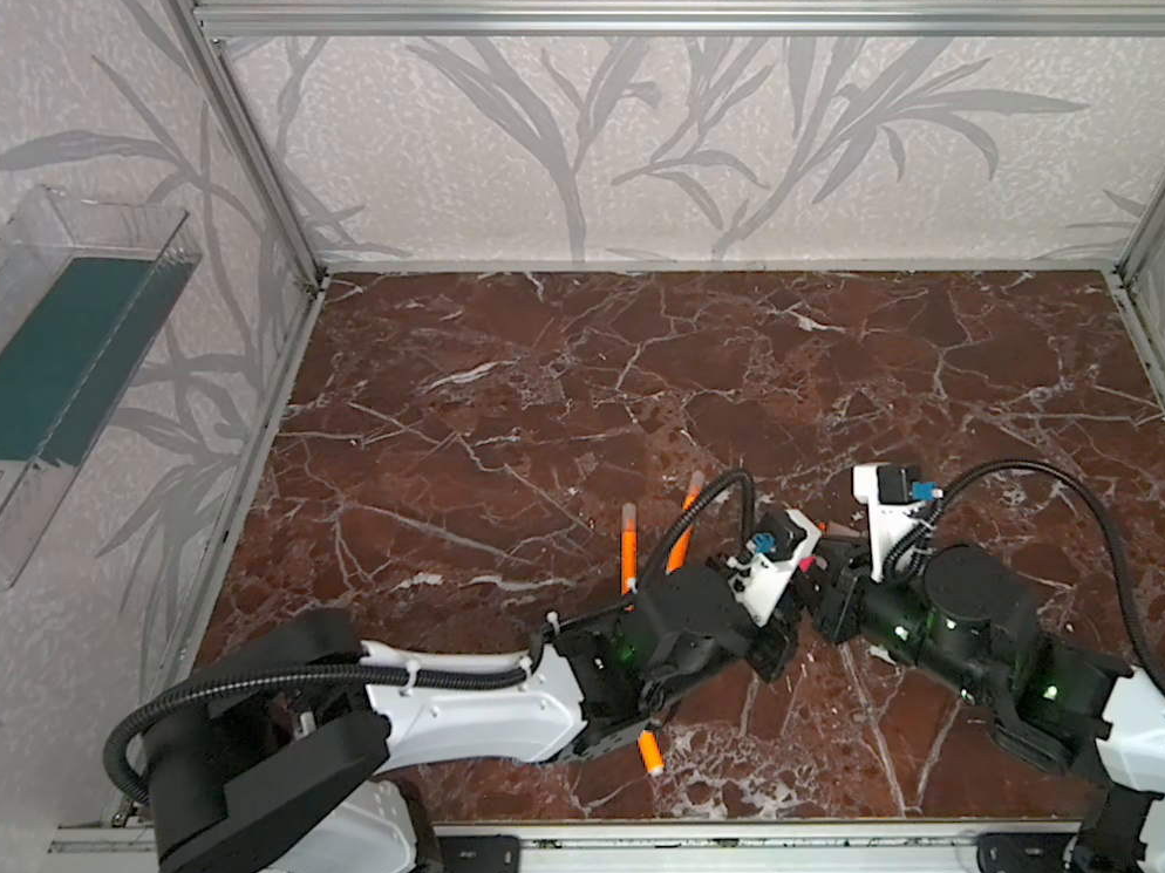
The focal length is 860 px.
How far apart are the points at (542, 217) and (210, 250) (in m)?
0.42
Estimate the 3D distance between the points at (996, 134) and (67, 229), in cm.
104.3
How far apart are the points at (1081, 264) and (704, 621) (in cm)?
94.0
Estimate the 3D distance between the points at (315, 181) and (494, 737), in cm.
85.7
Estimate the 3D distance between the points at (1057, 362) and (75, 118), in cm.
113.5
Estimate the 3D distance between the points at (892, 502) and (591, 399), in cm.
50.4
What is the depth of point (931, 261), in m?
1.28
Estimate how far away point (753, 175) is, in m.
1.17
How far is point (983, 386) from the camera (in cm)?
111.0
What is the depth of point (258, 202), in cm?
113.5
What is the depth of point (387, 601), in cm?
92.3
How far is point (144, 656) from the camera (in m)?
0.91
